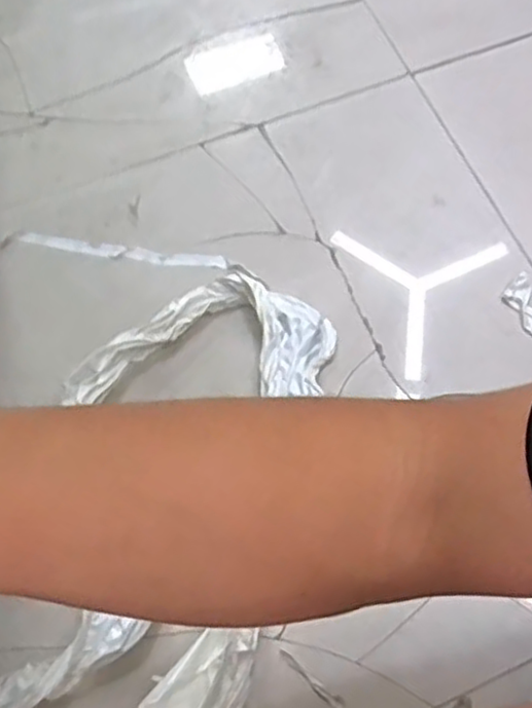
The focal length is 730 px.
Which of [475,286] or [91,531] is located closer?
[91,531]

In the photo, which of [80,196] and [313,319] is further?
[80,196]

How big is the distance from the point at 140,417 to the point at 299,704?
1.314 ft

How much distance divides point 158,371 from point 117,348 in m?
0.043

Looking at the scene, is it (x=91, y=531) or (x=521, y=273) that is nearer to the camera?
(x=91, y=531)

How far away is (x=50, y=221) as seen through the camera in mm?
775

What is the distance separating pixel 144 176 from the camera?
79.3cm

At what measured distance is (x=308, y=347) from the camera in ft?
2.202

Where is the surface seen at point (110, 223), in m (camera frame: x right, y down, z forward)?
(-0.151, -0.127, 0.771)

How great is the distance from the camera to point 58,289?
0.734 metres

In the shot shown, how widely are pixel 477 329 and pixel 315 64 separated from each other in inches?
14.73

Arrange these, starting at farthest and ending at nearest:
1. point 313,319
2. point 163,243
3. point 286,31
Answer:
1. point 286,31
2. point 163,243
3. point 313,319

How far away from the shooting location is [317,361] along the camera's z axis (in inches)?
26.59

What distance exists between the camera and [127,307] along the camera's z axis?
721 mm

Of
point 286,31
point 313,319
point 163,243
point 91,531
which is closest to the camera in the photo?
point 91,531

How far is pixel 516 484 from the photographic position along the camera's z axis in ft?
0.762

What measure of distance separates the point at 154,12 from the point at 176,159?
190 mm

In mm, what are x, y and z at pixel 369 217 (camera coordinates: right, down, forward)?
(110, -139, 764)

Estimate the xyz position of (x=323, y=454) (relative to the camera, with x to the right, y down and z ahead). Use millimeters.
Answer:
(22, 37, 262)

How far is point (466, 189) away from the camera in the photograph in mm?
777

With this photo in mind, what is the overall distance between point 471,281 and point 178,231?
0.976 feet

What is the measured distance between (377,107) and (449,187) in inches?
4.58

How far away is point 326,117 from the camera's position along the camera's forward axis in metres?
0.808
